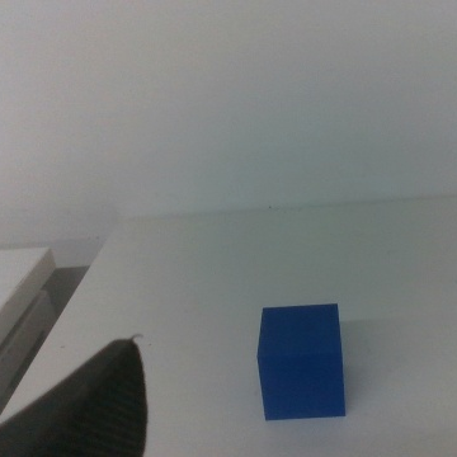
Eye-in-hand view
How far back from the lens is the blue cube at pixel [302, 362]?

About 33.7 centimetres

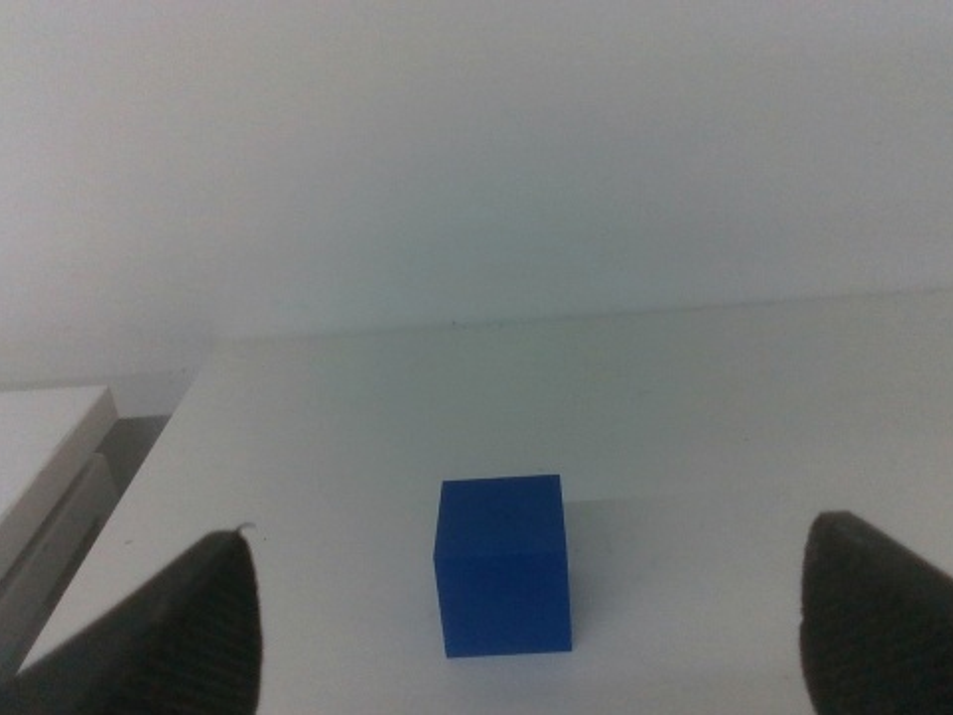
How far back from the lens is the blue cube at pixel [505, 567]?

About 33.7 centimetres

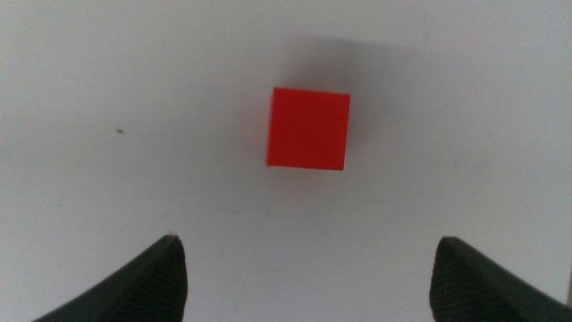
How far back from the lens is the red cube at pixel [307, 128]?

About 25.1 centimetres

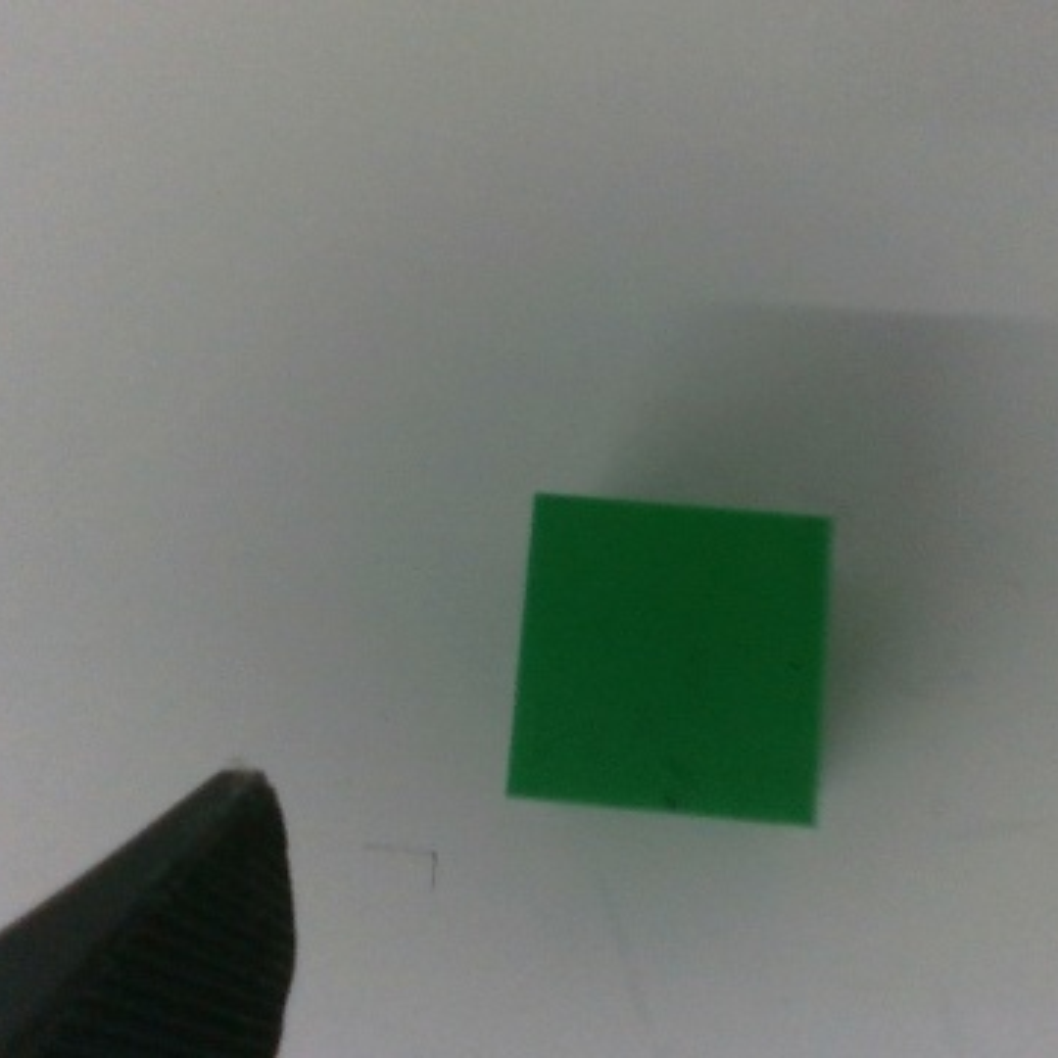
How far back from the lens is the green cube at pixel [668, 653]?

About 21.3 centimetres

